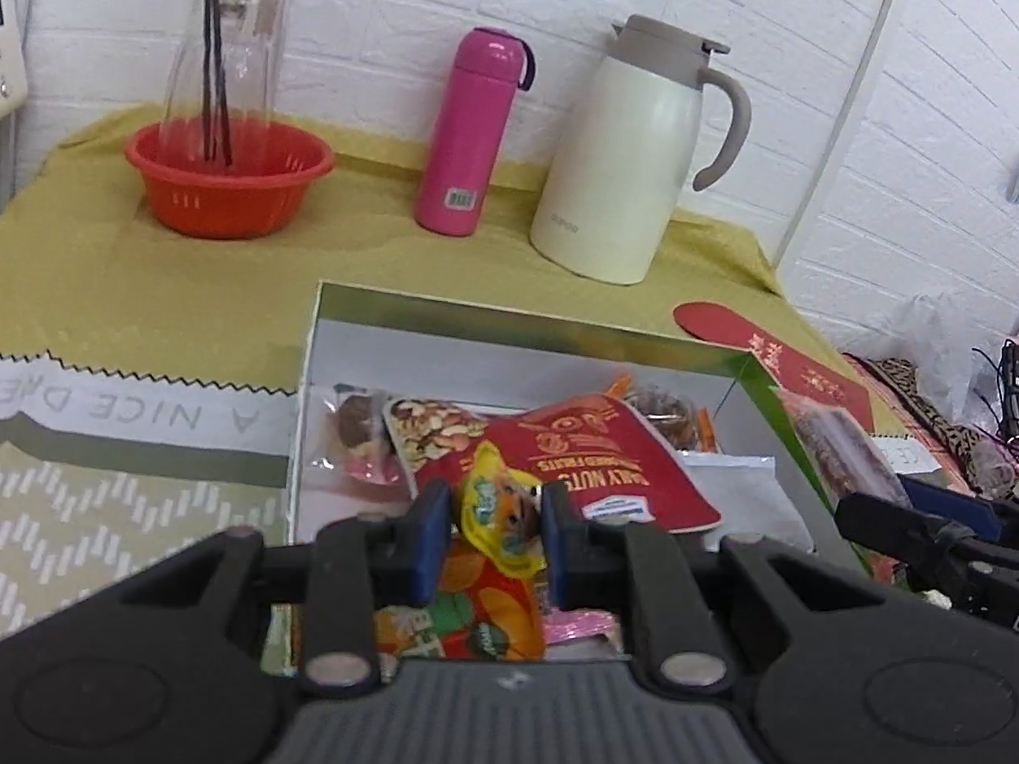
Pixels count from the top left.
Query: If you cut the photo vertically between the pink flask and the cream thermos jug, would the cream thermos jug be on the left-hand piece?
Result: No
Query: If a strip of tape covers one side edge of the picture far enough to hide the cream thermos jug but not the pink flask, which edge is it on: left or right?
Result: Right
